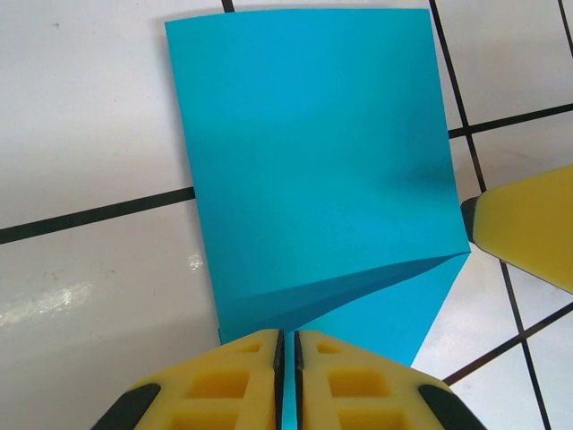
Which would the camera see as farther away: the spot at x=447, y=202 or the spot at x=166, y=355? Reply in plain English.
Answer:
Farther: the spot at x=447, y=202
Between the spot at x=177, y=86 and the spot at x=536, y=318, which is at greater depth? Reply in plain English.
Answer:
Probably the spot at x=536, y=318.
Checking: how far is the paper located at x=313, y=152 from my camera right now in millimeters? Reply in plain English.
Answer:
Maybe 120 millimetres.
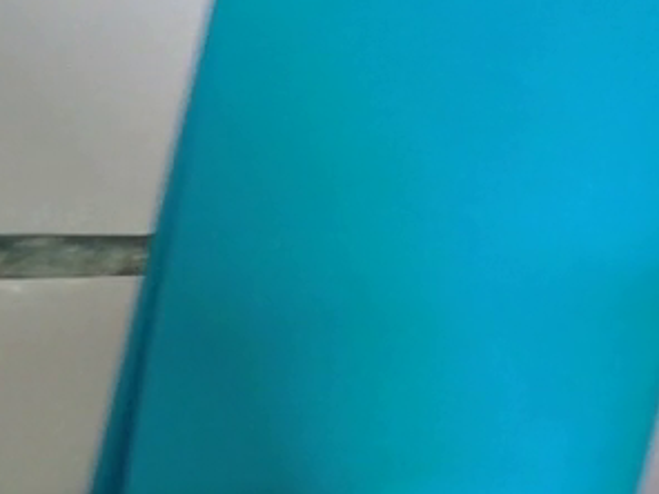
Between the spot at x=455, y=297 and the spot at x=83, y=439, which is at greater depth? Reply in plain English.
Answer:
Probably the spot at x=455, y=297.
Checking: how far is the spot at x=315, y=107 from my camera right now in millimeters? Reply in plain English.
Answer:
Maybe 102 millimetres.
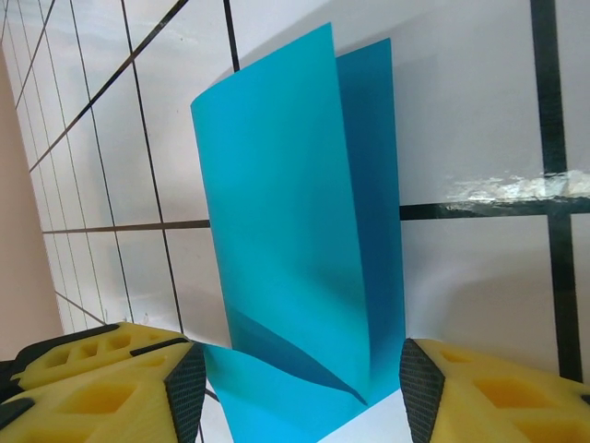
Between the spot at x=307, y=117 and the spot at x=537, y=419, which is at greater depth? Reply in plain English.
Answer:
Probably the spot at x=307, y=117.
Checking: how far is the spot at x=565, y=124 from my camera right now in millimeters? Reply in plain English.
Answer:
Maybe 69 millimetres.
